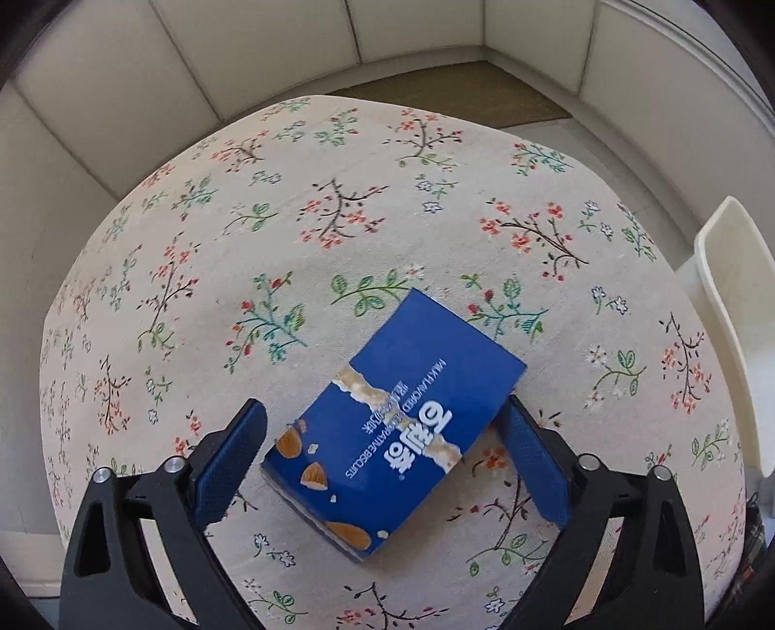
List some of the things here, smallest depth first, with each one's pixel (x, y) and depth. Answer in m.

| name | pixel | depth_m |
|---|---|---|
| blue biscuit box | [396, 418] | 0.100 |
| brown floor mat | [483, 93] | 0.583 |

